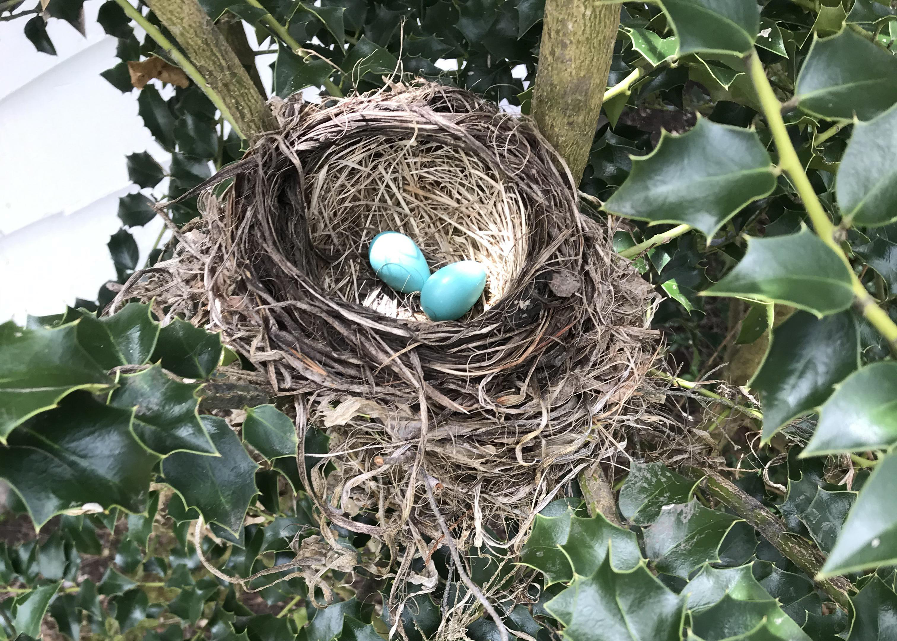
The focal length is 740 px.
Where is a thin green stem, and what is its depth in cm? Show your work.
Pixel: (706, 393)
Endpoints: (649, 370), (762, 417)
Span in the image = √((762 − 649)² + (417 − 370)²) = 122 px
Real span ≈ 4.1 cm
Distance from the camera = focal length × real span / span in the image = 740 × 4.1 / 122 = 24.9 cm
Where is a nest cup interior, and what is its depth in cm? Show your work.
Pixel: (413, 210)
Endpoints: (308, 205), (526, 228)
Span in the image = √((526 − 308)² + (228 − 205)²) = 219 px
Real span ≈ 9.5 cm
Distance from the camera = focal length × real span / span in the image = 740 × 9.5 / 219 = 32.1 cm
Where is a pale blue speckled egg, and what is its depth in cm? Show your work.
Pixel: (453, 290)
Endpoints: (423, 312), (482, 266)
Span in the image = √((482 − 423)² + (312 − 266)²) = 75 px
Real span ≈ 3.0 cm
Distance from the camera = focal length × real span / span in the image = 740 × 3.0 / 75 = 29.6 cm
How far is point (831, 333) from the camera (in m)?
0.136
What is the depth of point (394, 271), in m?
0.318
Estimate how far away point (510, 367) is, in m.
0.241
